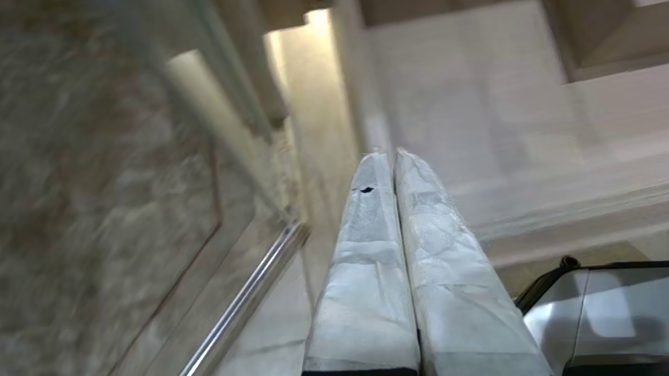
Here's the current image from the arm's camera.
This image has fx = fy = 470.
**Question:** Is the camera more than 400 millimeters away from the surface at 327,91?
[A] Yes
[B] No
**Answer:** A

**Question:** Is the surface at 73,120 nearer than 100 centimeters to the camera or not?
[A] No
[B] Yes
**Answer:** B

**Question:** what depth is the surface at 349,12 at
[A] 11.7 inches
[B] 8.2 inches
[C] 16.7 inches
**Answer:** C

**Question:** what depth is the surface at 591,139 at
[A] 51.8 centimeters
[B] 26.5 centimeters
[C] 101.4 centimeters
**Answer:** A

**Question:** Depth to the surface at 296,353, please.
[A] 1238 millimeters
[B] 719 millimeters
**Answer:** B

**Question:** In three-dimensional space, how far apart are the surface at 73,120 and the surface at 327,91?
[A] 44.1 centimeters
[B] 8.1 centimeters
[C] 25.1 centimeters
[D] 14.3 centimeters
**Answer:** A

